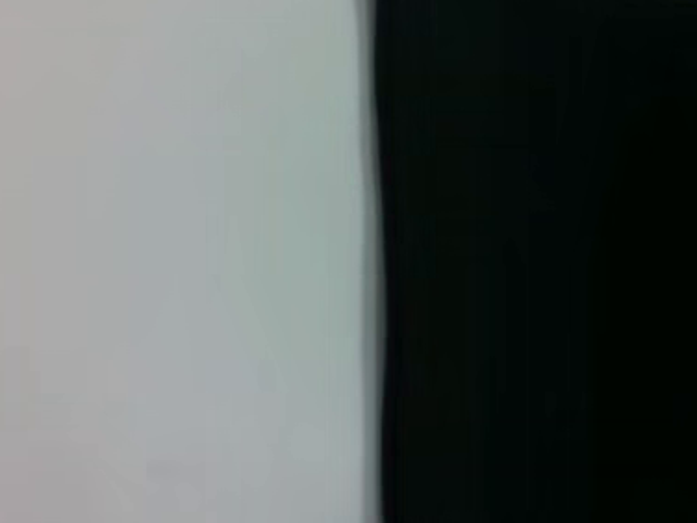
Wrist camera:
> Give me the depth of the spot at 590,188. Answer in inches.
10.1 inches
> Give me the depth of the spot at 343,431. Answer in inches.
8.1 inches
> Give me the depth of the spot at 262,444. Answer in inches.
7.8 inches
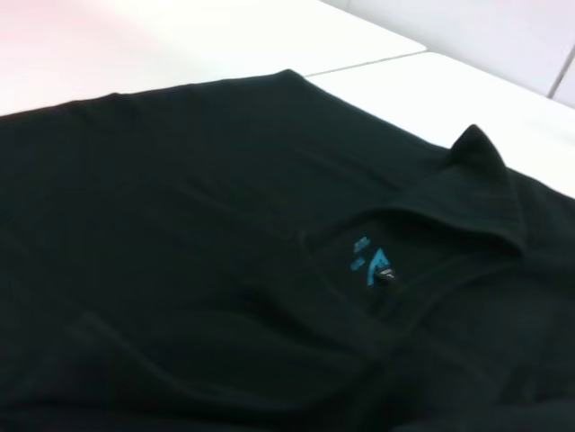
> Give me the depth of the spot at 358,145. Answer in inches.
20.0 inches
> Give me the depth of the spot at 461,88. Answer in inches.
29.9 inches
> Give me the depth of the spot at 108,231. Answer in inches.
12.5 inches
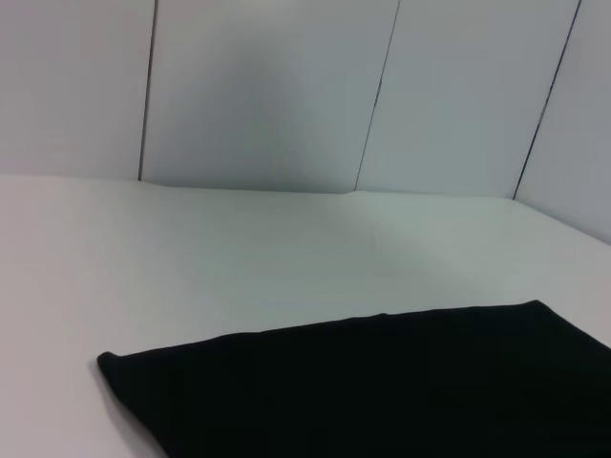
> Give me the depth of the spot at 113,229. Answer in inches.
27.6 inches
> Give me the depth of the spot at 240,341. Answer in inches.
20.4 inches
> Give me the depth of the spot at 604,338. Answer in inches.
26.6 inches
